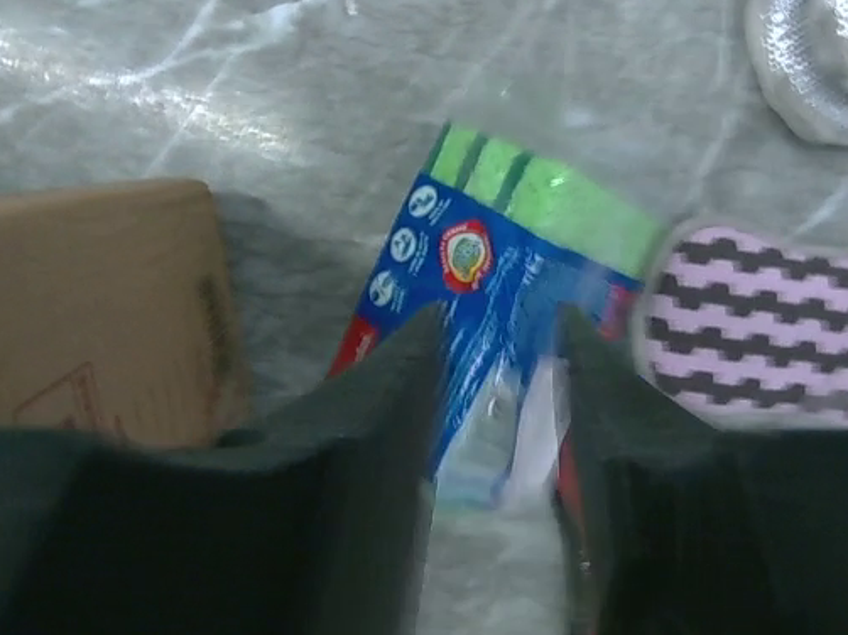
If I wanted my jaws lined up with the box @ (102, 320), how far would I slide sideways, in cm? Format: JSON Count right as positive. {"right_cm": -10}
